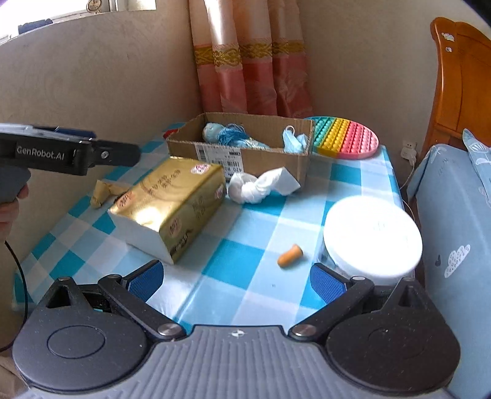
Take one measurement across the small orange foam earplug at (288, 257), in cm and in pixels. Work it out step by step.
Real span: about 3.0 cm
Edge pixels: (279, 266), (301, 248)
Span in the image = sqrt((301 - 279)^2 + (266 - 248)^2) = 28 px
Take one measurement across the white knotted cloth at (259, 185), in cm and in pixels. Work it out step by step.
Real span: about 9.9 cm
Edge pixels: (228, 190), (298, 181)
Span in the image = sqrt((298 - 228)^2 + (190 - 181)^2) = 71 px
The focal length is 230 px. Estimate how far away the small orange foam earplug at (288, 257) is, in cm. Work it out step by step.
Distance = focal length * real span / span in the image = 230 * 3.0 / 28 = 24.6 cm
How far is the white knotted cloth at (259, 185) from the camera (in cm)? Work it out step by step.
Distance = focal length * real span / span in the image = 230 * 9.9 / 71 = 32.1 cm
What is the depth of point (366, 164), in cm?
37.8
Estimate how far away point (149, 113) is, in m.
0.515
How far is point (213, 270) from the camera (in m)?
0.245
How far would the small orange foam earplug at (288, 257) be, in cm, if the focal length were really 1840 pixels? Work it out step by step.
Distance = focal length * real span / span in the image = 1840 * 3.0 / 28 = 197.1 cm
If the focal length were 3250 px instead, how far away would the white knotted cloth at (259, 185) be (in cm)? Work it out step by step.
Distance = focal length * real span / span in the image = 3250 * 9.9 / 71 = 453.2 cm
